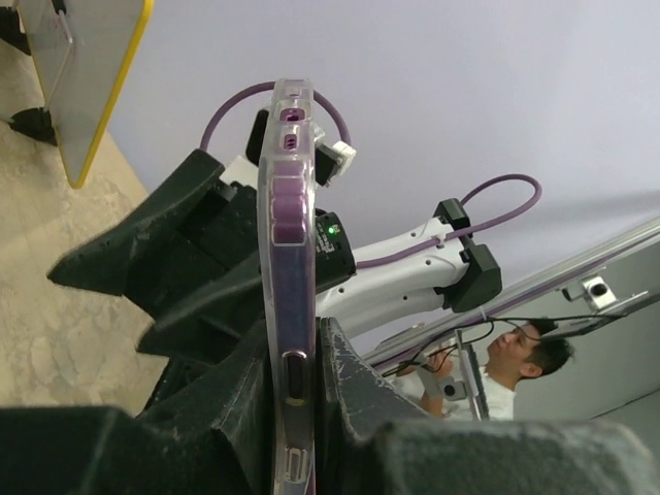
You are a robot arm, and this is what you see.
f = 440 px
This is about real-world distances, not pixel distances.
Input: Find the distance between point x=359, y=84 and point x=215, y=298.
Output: 58.6 cm.
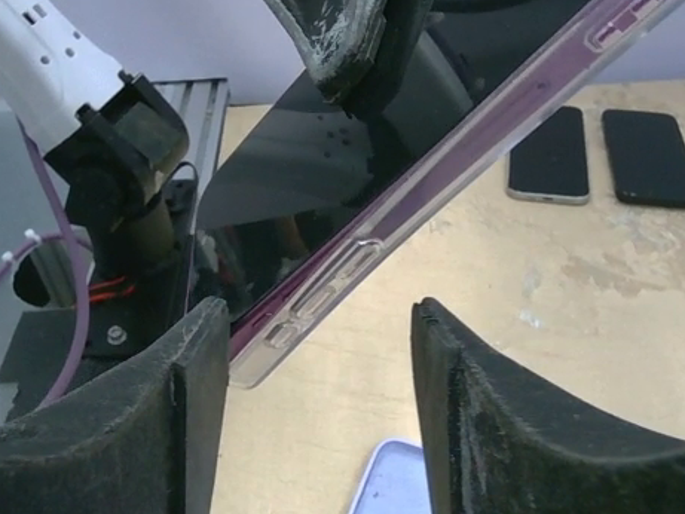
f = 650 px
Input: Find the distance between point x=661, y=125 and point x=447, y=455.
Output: 62.1 cm.
